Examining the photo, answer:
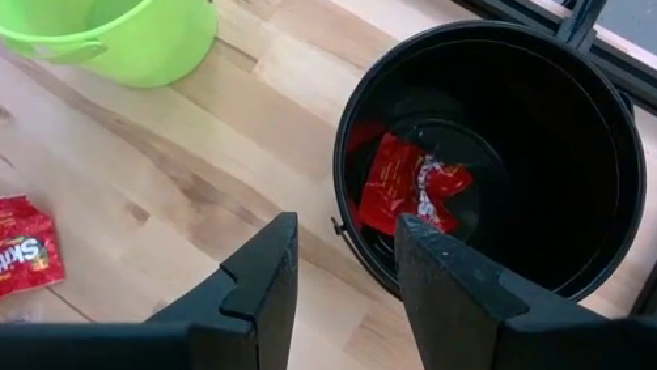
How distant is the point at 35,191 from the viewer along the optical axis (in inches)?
12.67

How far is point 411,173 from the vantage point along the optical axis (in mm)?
297

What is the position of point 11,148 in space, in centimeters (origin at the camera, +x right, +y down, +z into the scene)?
(-25.2, -2.9, 32.7)

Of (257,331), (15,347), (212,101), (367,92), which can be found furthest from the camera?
(212,101)

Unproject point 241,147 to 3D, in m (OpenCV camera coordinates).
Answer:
(-0.067, -0.029, 0.324)

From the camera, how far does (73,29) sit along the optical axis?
0.33 meters

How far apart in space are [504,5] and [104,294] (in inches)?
14.58

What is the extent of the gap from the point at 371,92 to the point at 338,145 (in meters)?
0.04

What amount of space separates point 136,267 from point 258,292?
28.2cm

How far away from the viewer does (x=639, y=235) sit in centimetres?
30.9

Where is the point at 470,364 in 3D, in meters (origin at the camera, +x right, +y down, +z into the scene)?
(0.022, 0.028, 0.069)

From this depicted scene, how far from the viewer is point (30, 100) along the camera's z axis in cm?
33.2

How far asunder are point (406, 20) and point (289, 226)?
0.937 ft

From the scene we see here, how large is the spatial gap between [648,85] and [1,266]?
49.1 centimetres

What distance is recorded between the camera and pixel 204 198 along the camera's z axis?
1.048ft

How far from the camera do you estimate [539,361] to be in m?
0.05

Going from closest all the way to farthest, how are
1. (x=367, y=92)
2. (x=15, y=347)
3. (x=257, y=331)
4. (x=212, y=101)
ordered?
(x=15, y=347), (x=257, y=331), (x=367, y=92), (x=212, y=101)

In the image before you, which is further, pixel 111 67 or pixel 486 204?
pixel 486 204

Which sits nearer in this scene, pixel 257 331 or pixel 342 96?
pixel 257 331

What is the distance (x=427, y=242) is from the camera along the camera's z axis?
0.09 m

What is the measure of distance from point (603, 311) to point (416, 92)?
0.664 feet

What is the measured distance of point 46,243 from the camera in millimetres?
311
